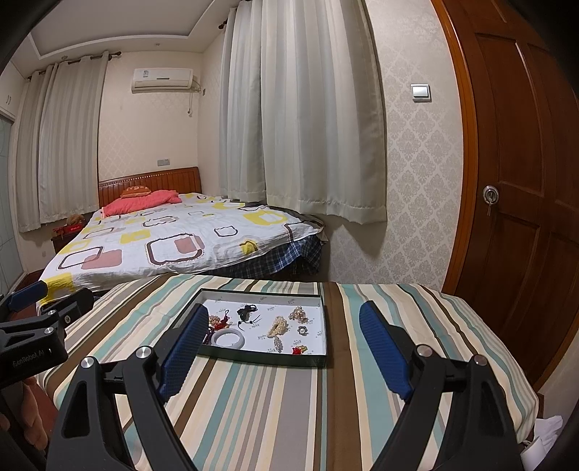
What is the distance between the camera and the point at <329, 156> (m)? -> 1.026 metres
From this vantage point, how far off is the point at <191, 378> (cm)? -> 32.7 centimetres
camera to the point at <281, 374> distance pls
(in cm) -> 35.2 centimetres
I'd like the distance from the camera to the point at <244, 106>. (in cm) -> 137.2 centimetres
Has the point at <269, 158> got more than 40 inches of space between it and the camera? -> yep
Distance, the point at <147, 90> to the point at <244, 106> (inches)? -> 71.6 inches
